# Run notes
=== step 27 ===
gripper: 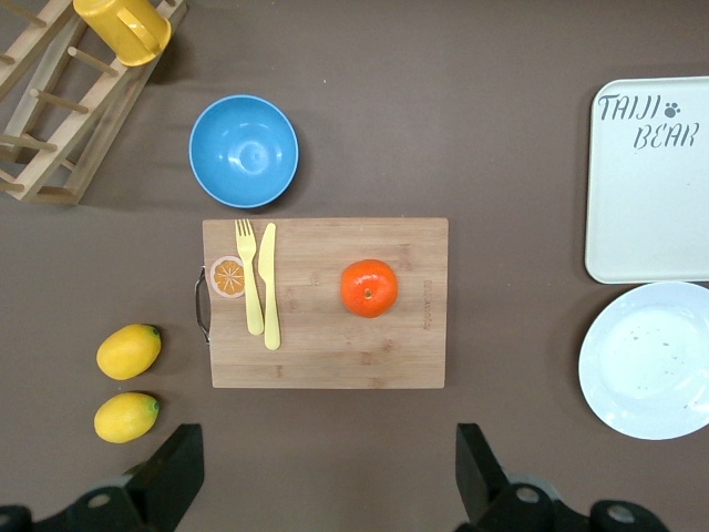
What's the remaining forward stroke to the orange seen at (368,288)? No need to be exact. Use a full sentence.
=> The remaining forward travel before the fingers are even with the orange seen at (368,288) is 36 centimeters.
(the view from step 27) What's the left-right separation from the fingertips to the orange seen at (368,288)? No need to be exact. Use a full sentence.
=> The lateral move that lines the hand up with the orange seen at (368,288) is 2 centimeters to the right.
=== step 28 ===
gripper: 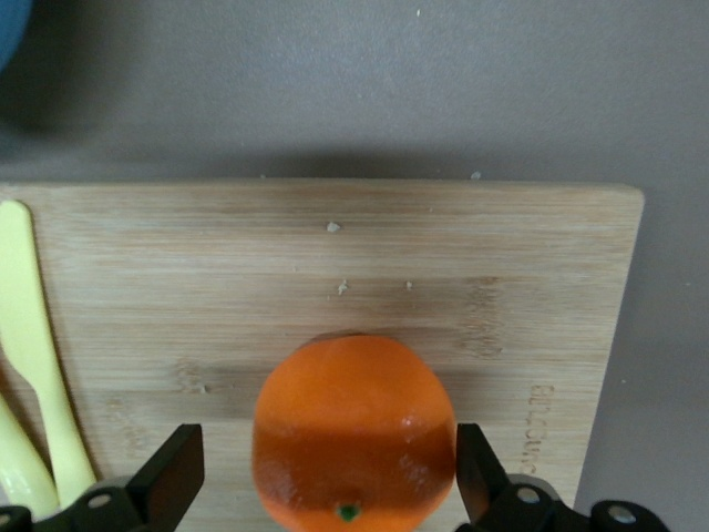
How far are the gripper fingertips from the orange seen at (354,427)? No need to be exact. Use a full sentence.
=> From the end effector fingertips to the orange seen at (354,427) it is 4 centimeters.
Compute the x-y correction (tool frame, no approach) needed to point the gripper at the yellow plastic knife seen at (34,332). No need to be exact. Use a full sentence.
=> In the wrist camera view, aligning the jaws with the yellow plastic knife seen at (34,332) takes a move of 12 centimeters to the left and 4 centimeters up.
